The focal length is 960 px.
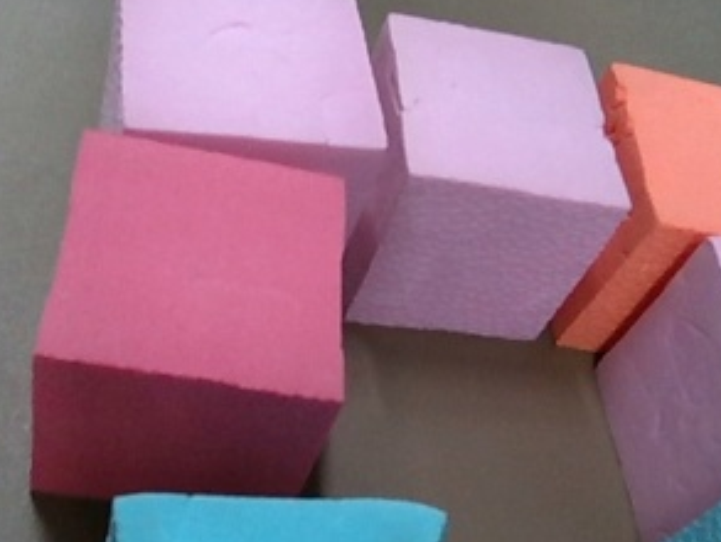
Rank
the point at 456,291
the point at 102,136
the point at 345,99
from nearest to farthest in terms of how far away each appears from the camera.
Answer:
the point at 102,136 → the point at 345,99 → the point at 456,291

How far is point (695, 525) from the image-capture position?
22.5cm

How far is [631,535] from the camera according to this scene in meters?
0.253

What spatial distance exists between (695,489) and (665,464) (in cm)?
1.3

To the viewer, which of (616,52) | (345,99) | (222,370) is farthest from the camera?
(616,52)

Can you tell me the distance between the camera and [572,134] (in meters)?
0.251

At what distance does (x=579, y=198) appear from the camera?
237 mm

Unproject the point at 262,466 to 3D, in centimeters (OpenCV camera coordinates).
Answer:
(-2.1, 4.2, 20.3)

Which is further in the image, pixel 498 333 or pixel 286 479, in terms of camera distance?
pixel 498 333

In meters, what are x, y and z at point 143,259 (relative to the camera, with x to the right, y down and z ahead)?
(-0.043, -0.002, 0.188)

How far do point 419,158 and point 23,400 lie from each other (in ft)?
0.367

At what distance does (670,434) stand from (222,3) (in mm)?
159

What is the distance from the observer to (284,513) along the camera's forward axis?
152 millimetres

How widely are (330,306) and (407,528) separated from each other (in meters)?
0.054

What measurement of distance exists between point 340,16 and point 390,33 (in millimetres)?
14

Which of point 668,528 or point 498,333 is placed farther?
point 498,333

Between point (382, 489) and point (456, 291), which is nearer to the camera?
point (382, 489)

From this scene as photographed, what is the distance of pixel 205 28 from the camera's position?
0.236m

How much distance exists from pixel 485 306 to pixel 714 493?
0.252 feet

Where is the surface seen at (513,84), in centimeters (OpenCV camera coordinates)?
(4.0, -4.9, 25.6)

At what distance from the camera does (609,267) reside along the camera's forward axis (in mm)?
260

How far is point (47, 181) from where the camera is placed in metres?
0.271

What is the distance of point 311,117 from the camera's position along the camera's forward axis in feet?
0.745
